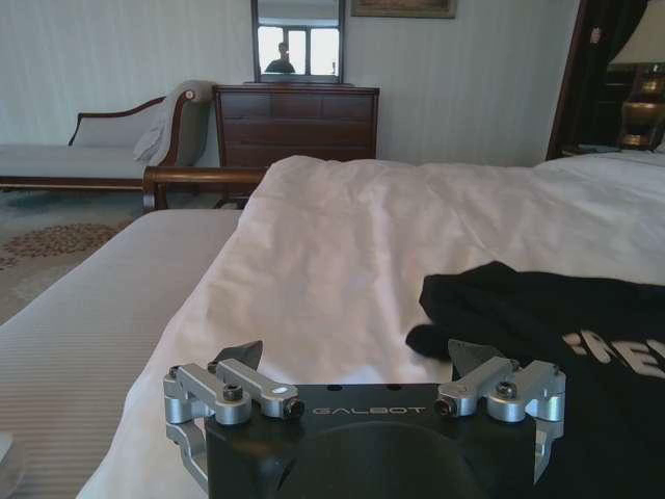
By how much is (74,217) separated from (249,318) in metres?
2.909

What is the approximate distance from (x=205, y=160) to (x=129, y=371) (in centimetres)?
300.5

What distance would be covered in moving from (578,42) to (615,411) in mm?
3651

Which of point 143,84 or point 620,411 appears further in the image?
point 143,84

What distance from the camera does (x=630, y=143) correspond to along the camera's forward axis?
2.243 metres

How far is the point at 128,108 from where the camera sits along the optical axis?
10.797 feet

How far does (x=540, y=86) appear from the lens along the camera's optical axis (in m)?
3.357

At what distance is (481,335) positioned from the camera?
44.8 centimetres

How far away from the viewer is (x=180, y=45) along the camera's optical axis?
10.273ft

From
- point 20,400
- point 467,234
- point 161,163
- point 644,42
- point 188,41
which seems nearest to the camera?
point 20,400

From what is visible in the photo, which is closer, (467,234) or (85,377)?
(85,377)

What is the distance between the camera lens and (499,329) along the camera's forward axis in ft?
1.507

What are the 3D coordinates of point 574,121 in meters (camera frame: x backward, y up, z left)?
(-3.314, 1.096, -1.959)

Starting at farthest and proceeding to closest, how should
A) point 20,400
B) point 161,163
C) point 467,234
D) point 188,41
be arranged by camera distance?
point 188,41 > point 161,163 > point 467,234 > point 20,400

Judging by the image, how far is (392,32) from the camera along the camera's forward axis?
3.162 metres

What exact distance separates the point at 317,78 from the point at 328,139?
2.060 ft

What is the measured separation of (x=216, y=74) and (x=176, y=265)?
2.653m

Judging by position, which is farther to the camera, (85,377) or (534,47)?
(534,47)

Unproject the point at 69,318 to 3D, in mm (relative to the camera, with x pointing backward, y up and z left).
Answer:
(-826, -128, 538)

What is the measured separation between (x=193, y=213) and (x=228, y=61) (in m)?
2.215

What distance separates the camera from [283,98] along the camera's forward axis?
9.374 ft

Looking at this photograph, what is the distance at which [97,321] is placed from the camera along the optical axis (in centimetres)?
81.5

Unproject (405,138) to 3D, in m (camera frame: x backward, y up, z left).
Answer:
(-3.479, 0.992, -0.611)
